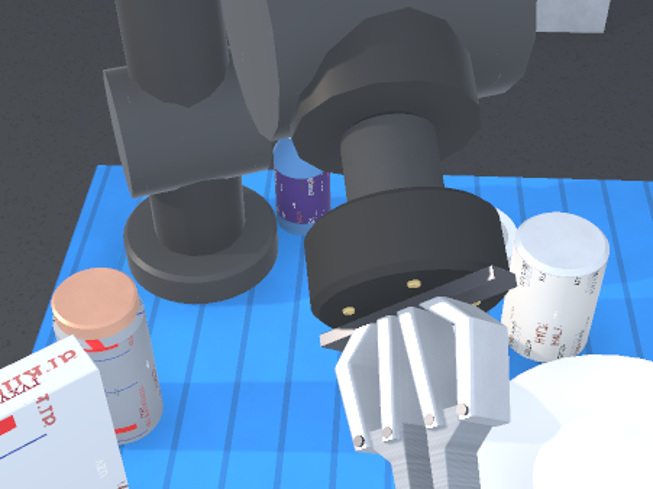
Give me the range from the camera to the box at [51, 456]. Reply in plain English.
Along the camera's viewing axis, the box at [51, 456] is 0.640 m out.

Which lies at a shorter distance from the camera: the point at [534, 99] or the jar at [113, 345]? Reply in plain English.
The point at [534, 99] and the jar at [113, 345] differ in depth, and the closer of them is the jar at [113, 345].

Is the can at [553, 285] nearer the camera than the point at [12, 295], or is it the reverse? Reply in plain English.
Between the can at [553, 285] and the point at [12, 295], the one more in the foreground is the can at [553, 285].

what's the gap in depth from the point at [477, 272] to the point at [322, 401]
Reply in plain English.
Taking the point at [477, 272] as the reference, the point at [322, 401] is farther away by 0.446 m.

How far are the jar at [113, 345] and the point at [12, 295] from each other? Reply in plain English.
The distance from the jar at [113, 345] to the point at [12, 295] is 1.473 m.

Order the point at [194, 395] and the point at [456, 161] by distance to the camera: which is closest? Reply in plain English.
Of the point at [194, 395] and the point at [456, 161], nearest the camera position is the point at [194, 395].

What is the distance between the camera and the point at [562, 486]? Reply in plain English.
From the viewpoint of this photo, the point at [562, 486] is 0.763 m away.

